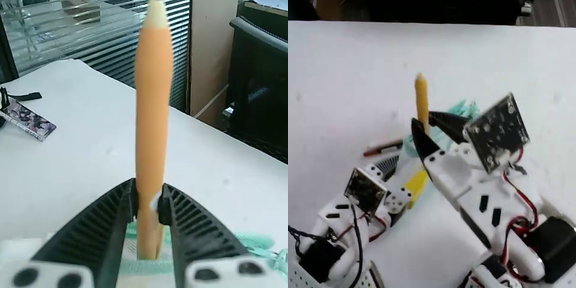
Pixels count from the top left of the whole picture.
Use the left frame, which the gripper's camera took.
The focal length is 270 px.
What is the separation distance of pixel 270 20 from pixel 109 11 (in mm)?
941

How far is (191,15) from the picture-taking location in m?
1.069

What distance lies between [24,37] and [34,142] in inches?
13.47

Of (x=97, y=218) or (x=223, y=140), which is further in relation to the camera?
(x=223, y=140)

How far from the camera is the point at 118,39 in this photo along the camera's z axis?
976mm

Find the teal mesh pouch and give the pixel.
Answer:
(144, 264)

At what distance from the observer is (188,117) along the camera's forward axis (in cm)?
63.1

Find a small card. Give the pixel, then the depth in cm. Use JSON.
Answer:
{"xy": [27, 116], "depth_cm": 56.4}

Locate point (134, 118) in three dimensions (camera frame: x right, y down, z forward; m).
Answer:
(-0.021, -0.058, 0.621)

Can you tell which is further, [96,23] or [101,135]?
[96,23]

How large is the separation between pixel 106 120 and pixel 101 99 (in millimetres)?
80

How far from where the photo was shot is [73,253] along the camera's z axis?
0.087 m

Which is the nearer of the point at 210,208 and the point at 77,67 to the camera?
the point at 210,208

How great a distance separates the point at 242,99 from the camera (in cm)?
68.6

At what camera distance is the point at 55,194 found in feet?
1.536

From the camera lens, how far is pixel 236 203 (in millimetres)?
459

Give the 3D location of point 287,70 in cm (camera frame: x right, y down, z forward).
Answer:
(28.6, -14.7, 52.4)

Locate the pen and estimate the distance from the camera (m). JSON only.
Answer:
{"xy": [153, 120], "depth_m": 0.116}

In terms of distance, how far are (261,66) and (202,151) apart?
227mm

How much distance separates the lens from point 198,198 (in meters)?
0.465
